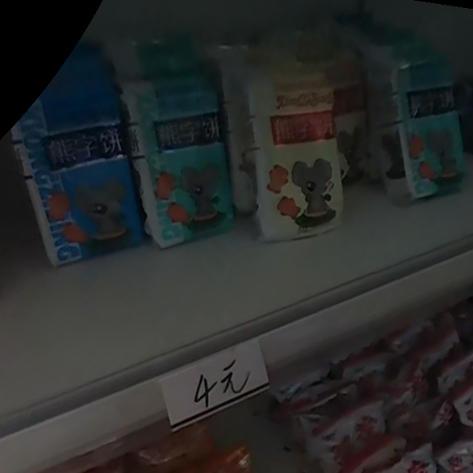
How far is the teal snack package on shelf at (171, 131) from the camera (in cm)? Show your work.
Opposite edges: (159, 40), (189, 240)
Physical size ≈ 18.0 cm
Size in the image = √((189 - 159)² + (240 - 40)²) = 202 px
Focal length ≈ 480 px
Distance = focal length · physical size / size in the image = 480 · 18.0 / 202 = 42.8 cm
